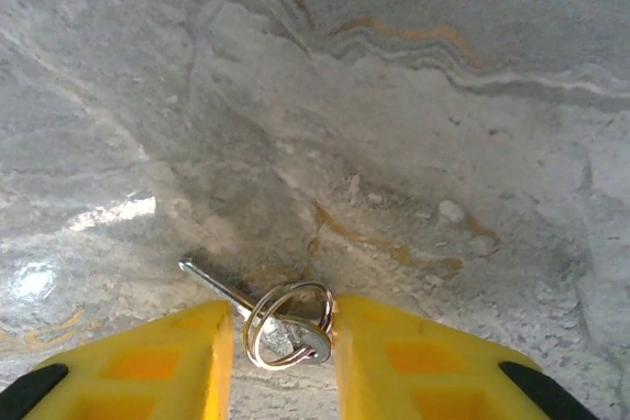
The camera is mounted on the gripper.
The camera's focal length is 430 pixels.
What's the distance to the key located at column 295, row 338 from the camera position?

9.8 centimetres

